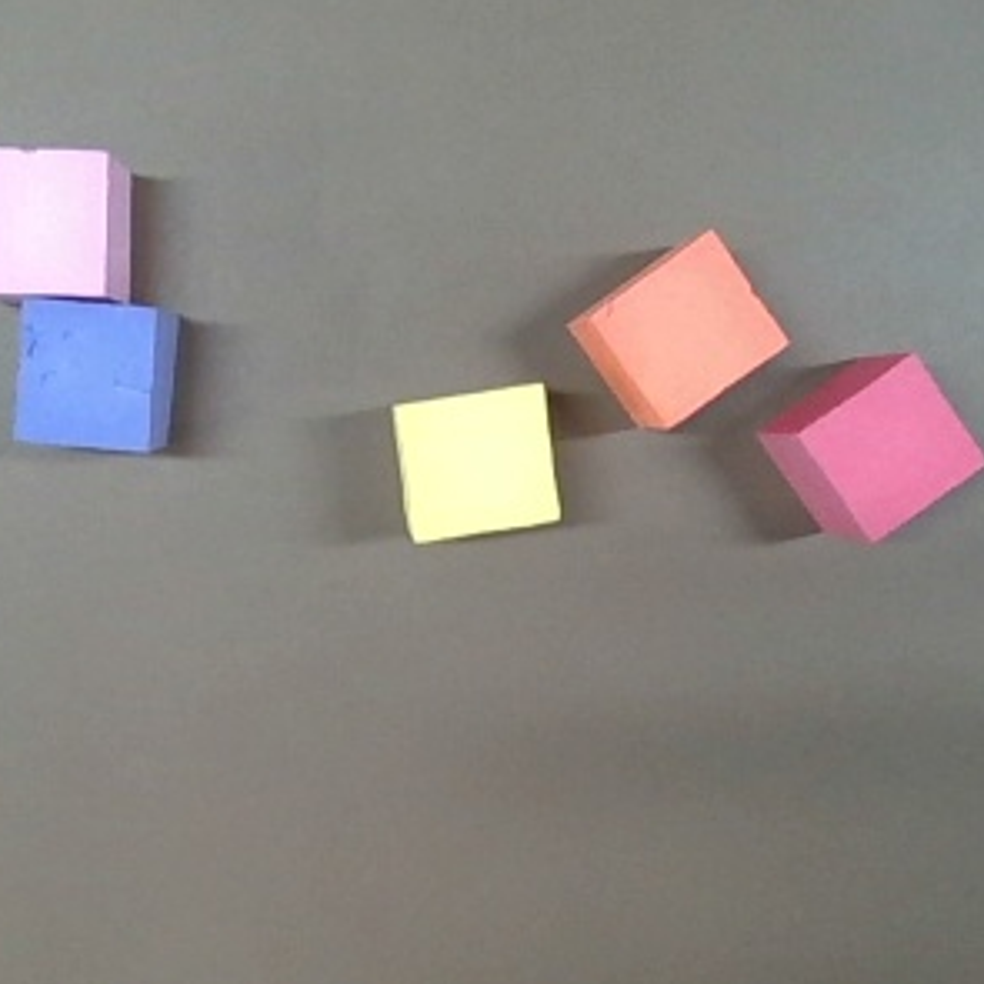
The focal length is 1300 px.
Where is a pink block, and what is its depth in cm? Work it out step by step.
Pixel: (45, 215)
Edge pixels: (43, 296), (47, 152)
Size in the image = √((47 − 43)² + (296 − 152)²) = 144 px
True size ≈ 5.9 cm
Depth = focal length × true size / size in the image = 1300 × 5.9 / 144 = 53.3 cm
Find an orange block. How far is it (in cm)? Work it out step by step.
Pixel: (682, 331)
Edge pixels: (637, 274), (720, 391)
Size in the image = √((720 − 637)² + (391 − 274)²) = 143 px
True size ≈ 6.1 cm
Depth = focal length × true size / size in the image = 1300 × 6.1 / 143 = 55.5 cm
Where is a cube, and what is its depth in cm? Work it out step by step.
Pixel: (875, 441)
Edge pixels: (801, 496), (943, 396)
Size in the image = √((943 − 801)² + (496 − 396)²) = 174 px
True size ≈ 7.2 cm
Depth = focal length × true size / size in the image = 1300 × 7.2 / 174 = 53.8 cm
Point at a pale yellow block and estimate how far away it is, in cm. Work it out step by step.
Pixel: (475, 455)
Edge pixels: (403, 474), (551, 452)
Size in the image = √((551 − 403)² + (474 − 452)²) = 150 px
True size ≈ 6.4 cm
Depth = focal length × true size / size in the image = 1300 × 6.4 / 150 = 55.5 cm
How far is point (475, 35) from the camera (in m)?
0.58
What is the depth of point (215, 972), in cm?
66.1
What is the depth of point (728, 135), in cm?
58.6
